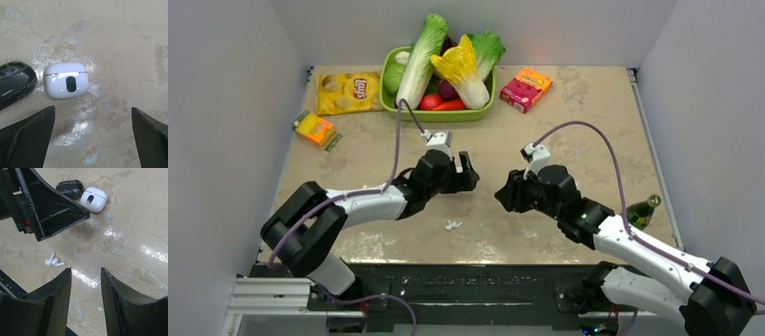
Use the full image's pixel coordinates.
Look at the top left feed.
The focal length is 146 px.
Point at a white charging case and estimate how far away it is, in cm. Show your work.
Pixel: (66, 80)
Edge pixels: (45, 82), (88, 78)
Size in the image = √((88 − 45)² + (82 − 78)²) = 43 px
Real size ≈ 5.2 cm
Depth = focal length × real size ÷ size in the image = 146 × 5.2 ÷ 43 = 17.7 cm
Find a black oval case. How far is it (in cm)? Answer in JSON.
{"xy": [3, 86], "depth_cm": 14.0}
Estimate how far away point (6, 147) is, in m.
0.07
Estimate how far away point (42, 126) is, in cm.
11.4
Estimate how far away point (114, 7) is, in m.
0.24
